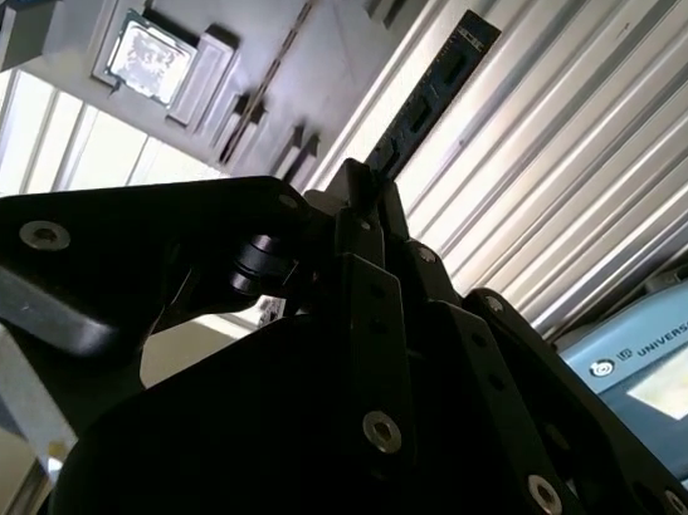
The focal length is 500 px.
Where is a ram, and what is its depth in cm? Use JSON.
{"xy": [432, 99], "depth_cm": 13.9}
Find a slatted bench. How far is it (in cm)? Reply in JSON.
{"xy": [593, 126], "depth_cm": 29.2}
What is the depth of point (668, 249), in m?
0.34
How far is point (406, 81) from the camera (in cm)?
27.9
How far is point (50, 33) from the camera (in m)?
0.26
